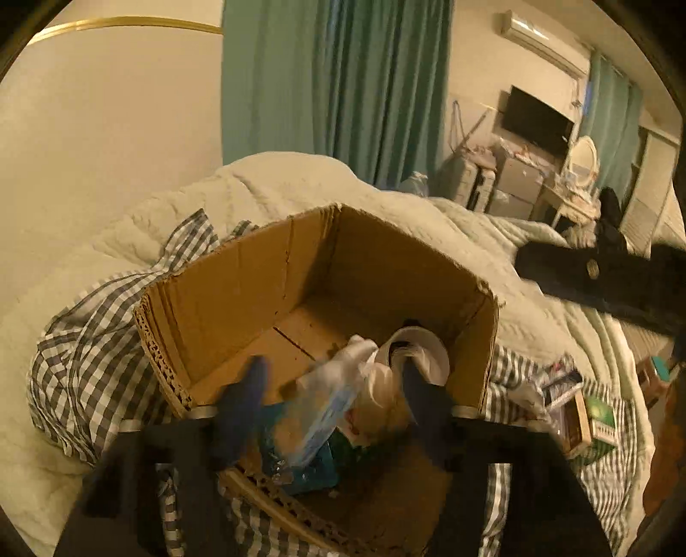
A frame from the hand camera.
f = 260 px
In this image, the depth of point <305, 452> is roughly 7 in.
Along the optical axis, point <481, 169> is offset behind point <167, 375> by 57 in.
Along the camera's viewing axis, point <390, 227> is 11 in out.
